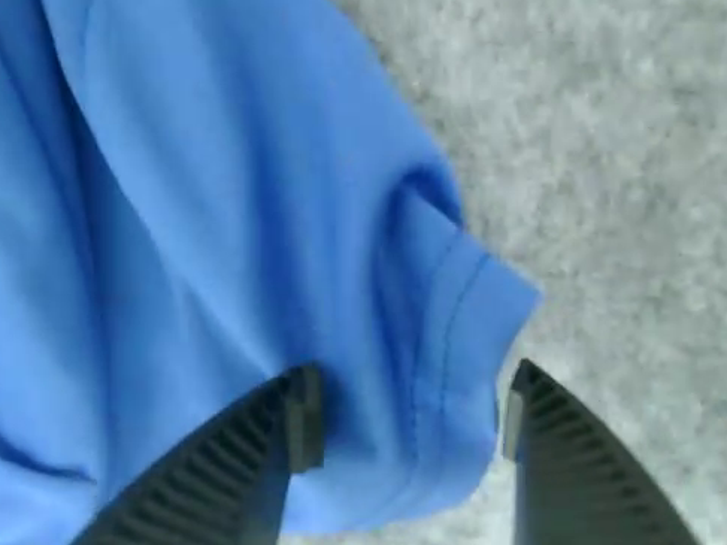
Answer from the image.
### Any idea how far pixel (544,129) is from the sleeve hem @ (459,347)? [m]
0.042 m.

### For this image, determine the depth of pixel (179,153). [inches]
4.5 in.

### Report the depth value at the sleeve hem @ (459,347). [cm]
12.5 cm.

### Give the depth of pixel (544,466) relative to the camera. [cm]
10.0 cm.

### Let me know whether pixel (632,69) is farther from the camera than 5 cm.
Yes.

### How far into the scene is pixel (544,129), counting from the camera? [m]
0.122 m.

